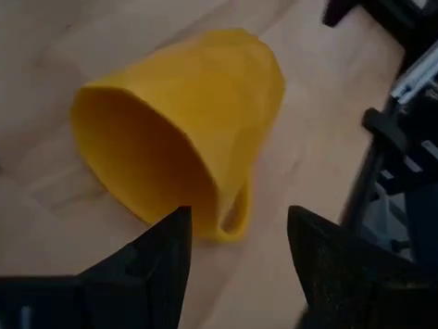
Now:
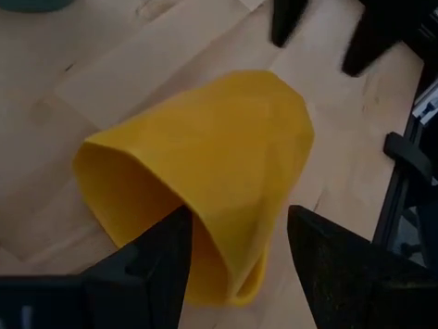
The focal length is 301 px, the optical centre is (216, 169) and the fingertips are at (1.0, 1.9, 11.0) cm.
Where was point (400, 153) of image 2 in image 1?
[378, 127]
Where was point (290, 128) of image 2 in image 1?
[264, 77]
